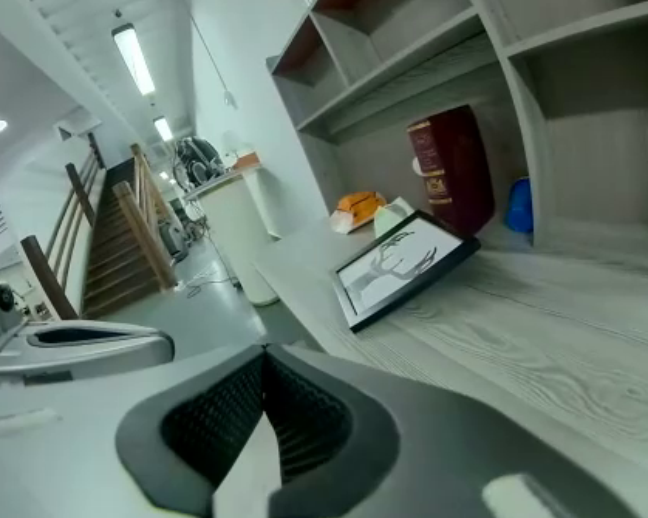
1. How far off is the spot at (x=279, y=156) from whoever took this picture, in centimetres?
Roughly 122.6 centimetres from the viewpoint.
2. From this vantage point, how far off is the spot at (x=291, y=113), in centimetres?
69.6 centimetres from the camera.
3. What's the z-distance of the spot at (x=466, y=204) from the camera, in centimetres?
It's roughly 40.3 centimetres from the lens.
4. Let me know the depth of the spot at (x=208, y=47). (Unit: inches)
Roughly 44.9 inches from the viewpoint.
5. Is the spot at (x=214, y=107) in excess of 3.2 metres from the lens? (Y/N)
N
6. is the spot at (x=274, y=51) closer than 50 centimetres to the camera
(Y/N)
N
